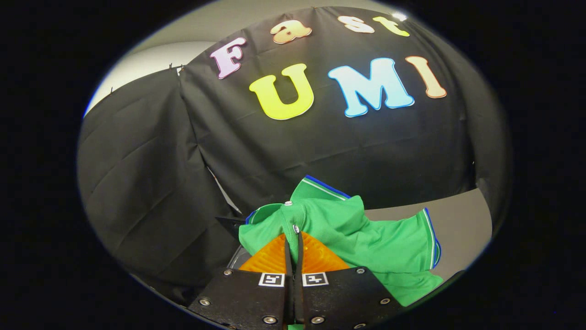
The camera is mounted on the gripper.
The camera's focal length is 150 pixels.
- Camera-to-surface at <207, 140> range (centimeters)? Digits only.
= 77.4
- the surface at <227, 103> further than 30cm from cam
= Yes.
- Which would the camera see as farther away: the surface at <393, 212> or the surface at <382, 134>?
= surface at <382, 134>
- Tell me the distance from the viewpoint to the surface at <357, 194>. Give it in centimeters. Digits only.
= 84.4
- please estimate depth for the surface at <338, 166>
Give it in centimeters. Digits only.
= 78.9
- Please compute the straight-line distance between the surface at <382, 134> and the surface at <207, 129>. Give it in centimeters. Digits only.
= 96.5
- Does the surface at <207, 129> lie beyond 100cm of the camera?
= No.
